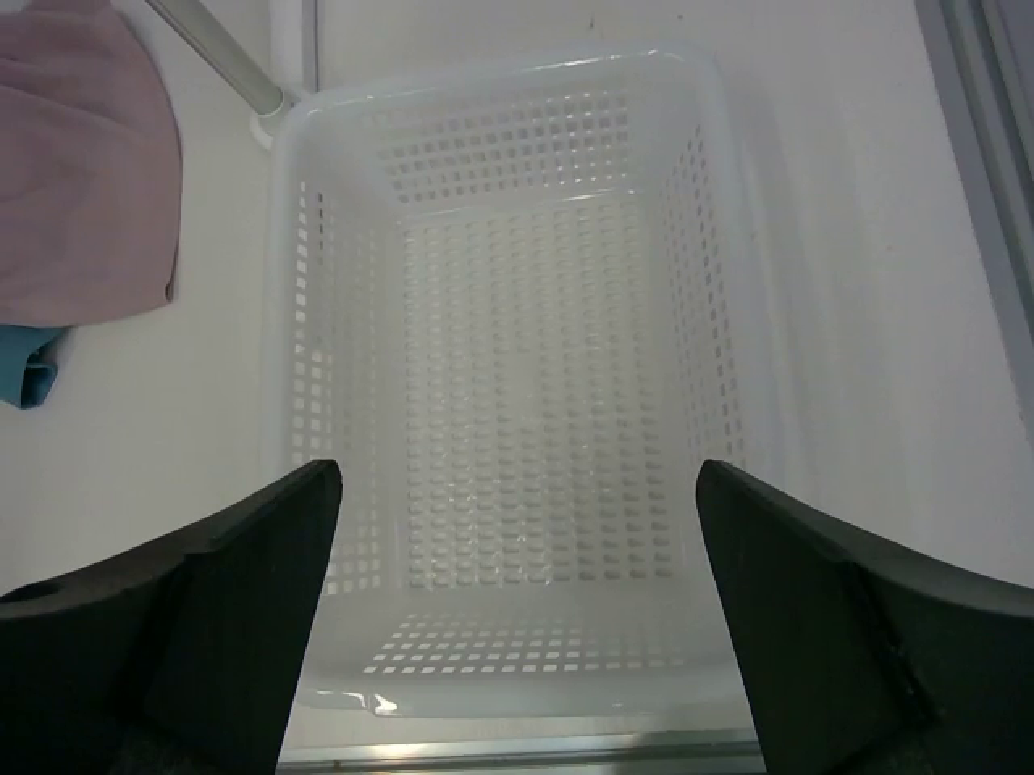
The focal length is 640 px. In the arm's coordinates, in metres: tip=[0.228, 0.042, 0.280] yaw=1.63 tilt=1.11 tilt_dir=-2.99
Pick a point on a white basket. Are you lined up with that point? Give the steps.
White basket: pixel (517, 477)
Where the gripper would land if it went straight down: (593, 518)
Offset right in the image ≈ -0.048 m
Offset up in the image ≈ 0.027 m
Image right, in the arm's axes = (cos(yaw), sin(yaw)) = (cos(1.63), sin(1.63)) = (-0.059, 0.998)
Image up, in the arm's axes = (-sin(yaw), cos(yaw)) = (-0.998, -0.059)
Move = offset right · image right + offset up · image up = -0.048 · (-0.059, 0.998) + 0.027 · (-0.998, -0.059) = (-0.024, -0.049) m
Target = tip + move = (0.228, 0.042) + (-0.024, -0.049) = (0.204, -0.007) m
Length of the move = √((-0.024)² + (-0.049)²) = 0.055 m
Lined up (within 0.02 m)? 0.055 ≥ 0.02, so no
